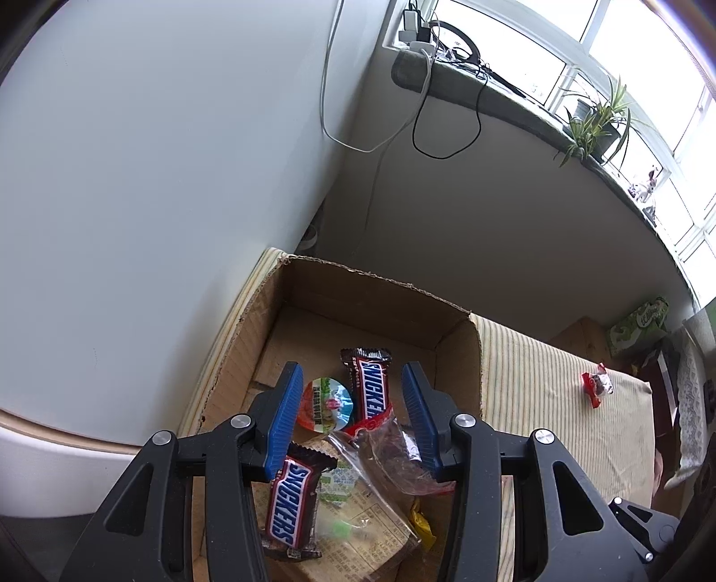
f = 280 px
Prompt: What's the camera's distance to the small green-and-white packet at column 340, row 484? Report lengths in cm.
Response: approx. 14.9 centimeters

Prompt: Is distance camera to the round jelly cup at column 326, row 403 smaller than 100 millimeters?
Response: no

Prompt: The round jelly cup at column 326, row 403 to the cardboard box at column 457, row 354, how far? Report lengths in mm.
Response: approx. 117 millimeters

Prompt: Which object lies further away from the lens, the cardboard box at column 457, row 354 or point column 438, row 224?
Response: point column 438, row 224

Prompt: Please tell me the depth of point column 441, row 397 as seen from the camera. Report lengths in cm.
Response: approx. 9.1 centimeters

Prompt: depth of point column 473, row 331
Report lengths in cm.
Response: approx. 20.7 centimeters

